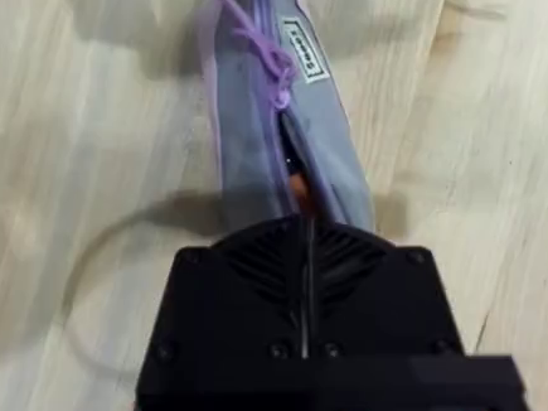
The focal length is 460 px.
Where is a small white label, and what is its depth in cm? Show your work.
Position in the image: (315, 72)
Endpoints: (291, 17), (318, 80)
Size in pixels = √((318 - 291)² + (80 - 17)²) = 69 px
True size ≈ 3.7 cm
Distance from the camera = focal length × true size / size in pixels = 460 × 3.7 / 69 = 24.7 cm
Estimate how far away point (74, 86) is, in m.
0.297
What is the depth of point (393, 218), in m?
0.315
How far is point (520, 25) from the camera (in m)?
0.319
